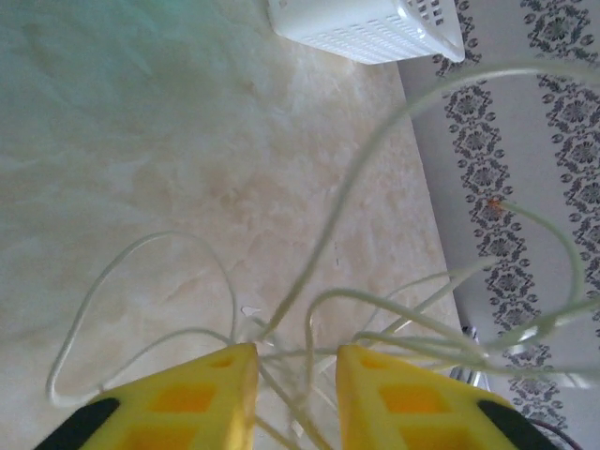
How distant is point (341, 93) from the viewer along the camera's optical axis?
38.1 centimetres

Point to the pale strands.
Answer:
[323, 238]

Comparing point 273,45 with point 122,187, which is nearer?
point 122,187

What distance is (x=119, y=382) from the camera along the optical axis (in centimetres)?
15.2

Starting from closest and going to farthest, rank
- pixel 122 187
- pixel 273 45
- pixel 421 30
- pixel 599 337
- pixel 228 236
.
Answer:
pixel 122 187 → pixel 228 236 → pixel 421 30 → pixel 273 45 → pixel 599 337

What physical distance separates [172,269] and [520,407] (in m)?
0.688

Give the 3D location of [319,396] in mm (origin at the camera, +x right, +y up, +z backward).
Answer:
(18, -116, -255)

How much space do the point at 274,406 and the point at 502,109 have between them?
1.847 ft

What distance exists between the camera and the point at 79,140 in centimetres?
15.7

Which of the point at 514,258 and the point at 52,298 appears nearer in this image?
the point at 52,298

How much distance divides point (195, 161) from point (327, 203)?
5.42 inches

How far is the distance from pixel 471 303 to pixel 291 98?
51.6cm

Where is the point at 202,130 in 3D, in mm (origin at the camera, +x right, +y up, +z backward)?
(-53, 57, -216)

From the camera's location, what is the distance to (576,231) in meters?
0.540

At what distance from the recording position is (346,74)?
399mm

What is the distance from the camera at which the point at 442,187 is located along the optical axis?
2.080ft

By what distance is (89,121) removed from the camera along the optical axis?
0.532ft

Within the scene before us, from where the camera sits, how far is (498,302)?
2.014 feet
